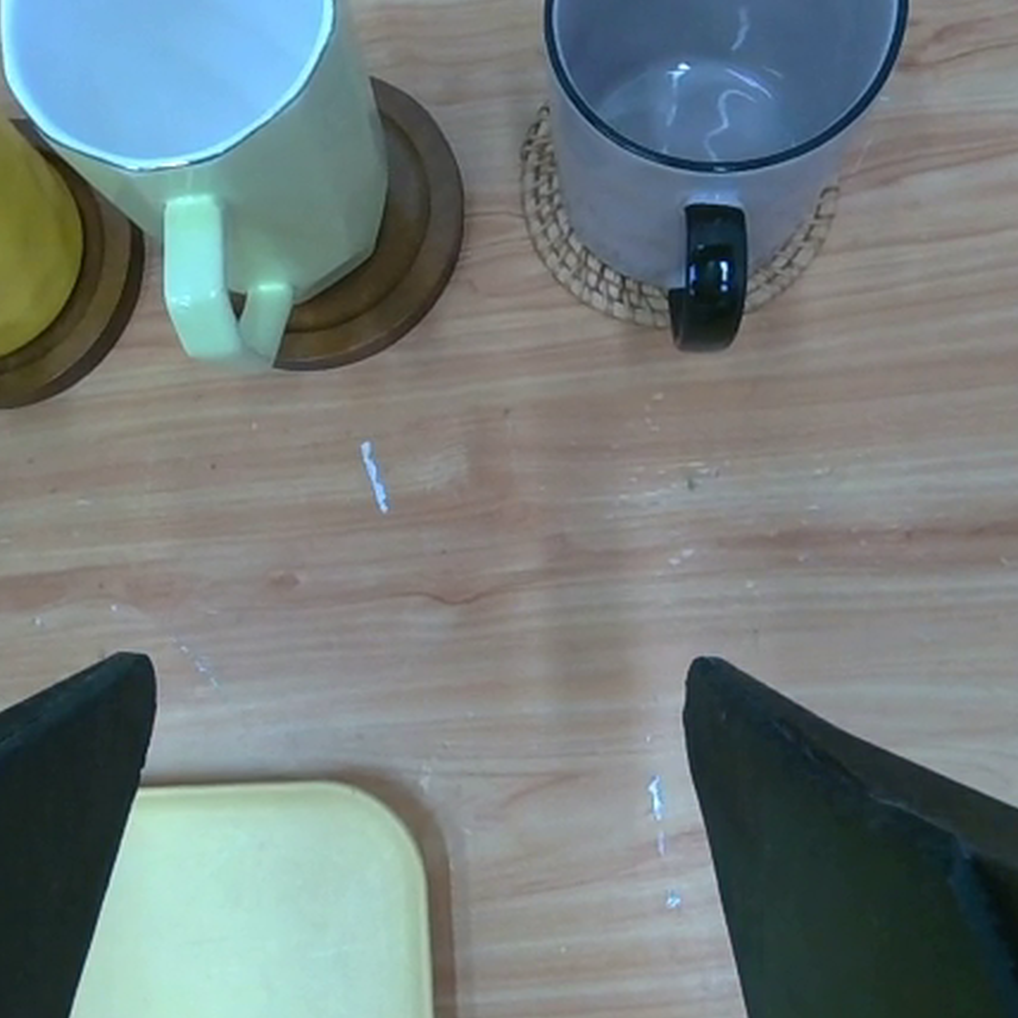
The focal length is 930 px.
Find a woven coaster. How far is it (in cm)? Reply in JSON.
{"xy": [607, 291], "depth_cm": 31.4}
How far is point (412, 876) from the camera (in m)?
0.30
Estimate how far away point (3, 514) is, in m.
0.34
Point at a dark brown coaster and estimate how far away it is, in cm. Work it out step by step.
Pixel: (384, 298)
Edge pixels: (348, 362), (433, 119)
Apparent span = √((433 - 348)² + (362 - 119)²) = 257 px
Actual span ≈ 9.1 cm
Distance from the camera = focal length × actual span / apparent span = 930 × 9.1 / 257 = 32.9 cm
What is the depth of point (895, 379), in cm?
30.4
